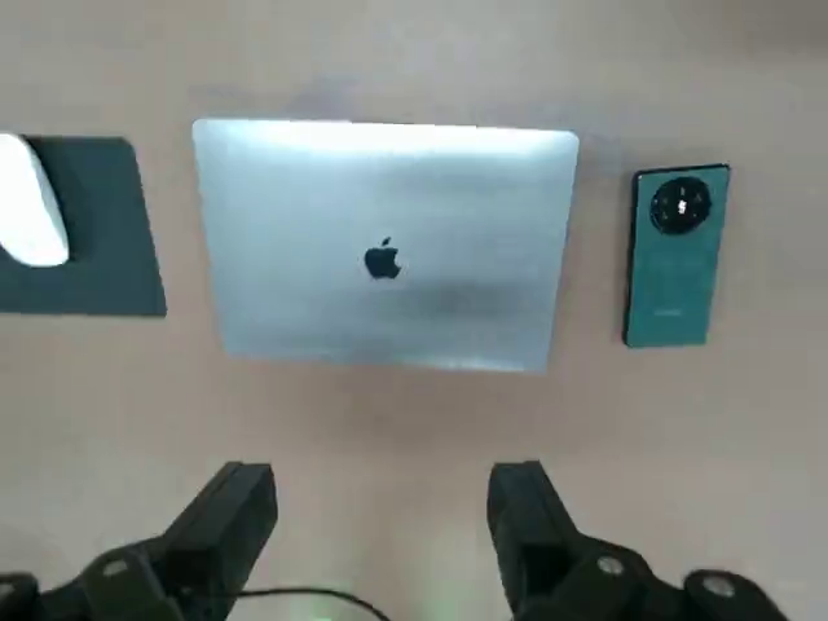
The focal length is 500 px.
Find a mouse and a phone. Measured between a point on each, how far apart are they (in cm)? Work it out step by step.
Mouse: at (32, 229), depth ~ 42.6 cm
Phone: at (679, 203), depth ~ 38.9 cm
Gap across the image ~ 53.6 cm
Depth gap = 42.6 - 38.9 = 3.7 cm
Straight-line distance = sqrt(gap across the image**2 + depth gap**2) = sqrt(53.6**2 + 3.7**2) = 53.7 cm
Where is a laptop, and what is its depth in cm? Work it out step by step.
Location: (369, 242)
Edge pixels: (205, 237), (564, 251)
Apparent size = sqrt((564 - 205)**2 + (251 - 237)**2) = 359 px
Physical size ~ 30.7 cm
Depth = focal length * physical size / apparent size = 500 * 30.7 / 359 = 42.8 cm
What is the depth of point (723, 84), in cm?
36.5
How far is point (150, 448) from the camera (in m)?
0.544
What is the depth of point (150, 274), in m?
0.458
